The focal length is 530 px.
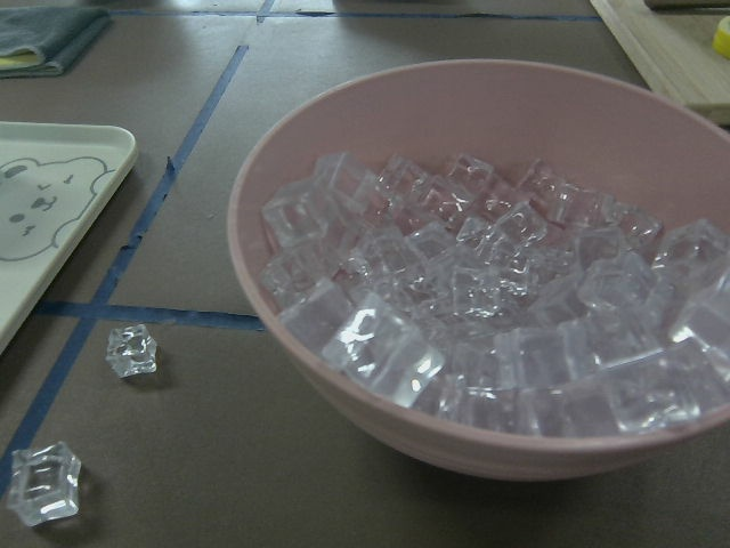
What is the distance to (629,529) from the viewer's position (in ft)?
0.668

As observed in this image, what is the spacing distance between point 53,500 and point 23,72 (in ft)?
1.353

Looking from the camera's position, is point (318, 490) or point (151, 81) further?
point (151, 81)

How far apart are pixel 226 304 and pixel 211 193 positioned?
0.099 m

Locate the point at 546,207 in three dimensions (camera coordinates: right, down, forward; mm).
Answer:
(89, -34, 259)

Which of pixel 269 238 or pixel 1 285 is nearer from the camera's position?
pixel 269 238

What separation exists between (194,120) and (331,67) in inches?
5.12

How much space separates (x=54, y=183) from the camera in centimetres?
36.0

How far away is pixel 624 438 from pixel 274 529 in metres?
0.140

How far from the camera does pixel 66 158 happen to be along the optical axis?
0.380 m

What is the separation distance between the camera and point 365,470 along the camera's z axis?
222mm

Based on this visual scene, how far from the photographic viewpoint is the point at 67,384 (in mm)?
257

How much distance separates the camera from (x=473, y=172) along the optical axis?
269 millimetres

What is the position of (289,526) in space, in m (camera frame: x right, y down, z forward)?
(-0.030, 0.098, 0.209)

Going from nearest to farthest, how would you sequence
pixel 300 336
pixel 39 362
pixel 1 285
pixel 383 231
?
pixel 300 336
pixel 383 231
pixel 39 362
pixel 1 285

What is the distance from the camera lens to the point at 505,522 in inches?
8.14

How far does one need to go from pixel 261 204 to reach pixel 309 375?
0.090 meters

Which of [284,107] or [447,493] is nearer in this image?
[447,493]

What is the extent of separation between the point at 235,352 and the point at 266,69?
300 millimetres

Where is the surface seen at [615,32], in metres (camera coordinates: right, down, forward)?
(0.226, -0.221, 0.478)

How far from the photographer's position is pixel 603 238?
229 millimetres

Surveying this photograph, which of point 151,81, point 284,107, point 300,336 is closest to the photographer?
point 300,336

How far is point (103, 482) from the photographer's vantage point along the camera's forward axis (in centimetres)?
22.3
